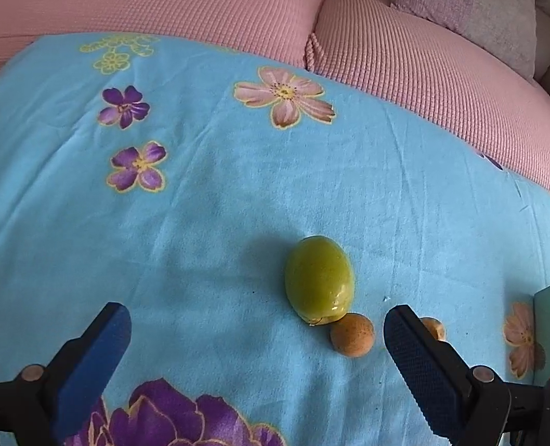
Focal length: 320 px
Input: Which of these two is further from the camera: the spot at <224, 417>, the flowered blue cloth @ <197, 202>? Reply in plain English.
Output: Of the spot at <224, 417> and the flowered blue cloth @ <197, 202>, the more distant from the viewpoint is the flowered blue cloth @ <197, 202>.
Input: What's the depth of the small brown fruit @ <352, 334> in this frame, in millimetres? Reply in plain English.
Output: Along the camera's viewing axis, the small brown fruit @ <352, 334> is 165 millimetres out.
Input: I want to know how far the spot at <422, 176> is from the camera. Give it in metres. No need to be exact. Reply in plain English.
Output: Looking through the camera, the spot at <422, 176> is about 0.26 metres away.
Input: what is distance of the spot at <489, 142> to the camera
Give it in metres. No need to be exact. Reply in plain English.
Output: In this image, the depth of the spot at <489, 142> is roughly 0.36 metres.
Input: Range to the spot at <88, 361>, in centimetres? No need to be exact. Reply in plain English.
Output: Seen from the camera, the spot at <88, 361> lies at a depth of 7 centimetres.
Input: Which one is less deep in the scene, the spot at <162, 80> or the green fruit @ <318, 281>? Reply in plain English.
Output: Between the spot at <162, 80> and the green fruit @ <318, 281>, the one that comes first in depth is the green fruit @ <318, 281>.
